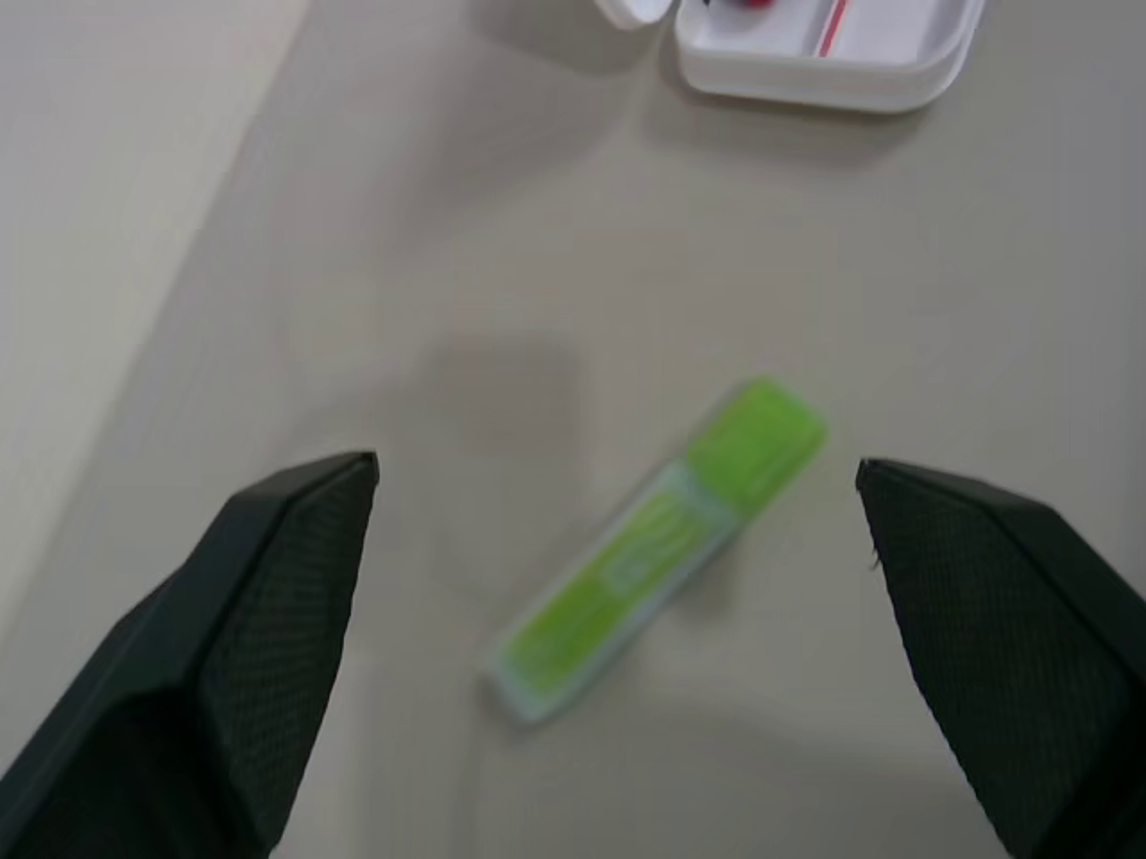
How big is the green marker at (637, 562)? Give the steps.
Real size ≈ 11.4 cm
Endpoints: (502, 700), (798, 399)
Apparent size = √((798 - 502)² + (700 - 399)²) = 422 px
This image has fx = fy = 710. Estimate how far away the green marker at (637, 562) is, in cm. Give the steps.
Depth = focal length × real size / apparent size = 710 × 11.4 / 422 = 19.2 cm
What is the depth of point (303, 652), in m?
0.075
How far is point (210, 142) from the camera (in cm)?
31.3
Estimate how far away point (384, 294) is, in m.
0.251
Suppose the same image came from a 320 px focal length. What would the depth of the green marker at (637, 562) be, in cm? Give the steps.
Depth = focal length × real size / apparent size = 320 × 11.4 / 422 = 8.6 cm
